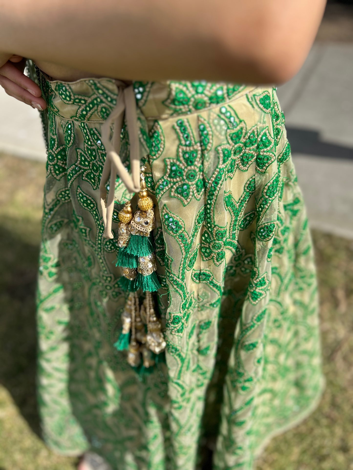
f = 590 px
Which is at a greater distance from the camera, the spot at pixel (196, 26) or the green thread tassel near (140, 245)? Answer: green thread tassel near (140, 245)
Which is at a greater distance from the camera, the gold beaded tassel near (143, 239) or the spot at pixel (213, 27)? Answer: gold beaded tassel near (143, 239)
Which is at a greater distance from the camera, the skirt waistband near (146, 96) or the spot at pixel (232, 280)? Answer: spot at pixel (232, 280)
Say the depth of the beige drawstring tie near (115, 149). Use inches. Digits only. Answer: 29.2
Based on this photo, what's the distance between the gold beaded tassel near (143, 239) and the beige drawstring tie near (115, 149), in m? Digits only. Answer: 0.138
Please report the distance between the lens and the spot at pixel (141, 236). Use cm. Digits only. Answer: 81.2
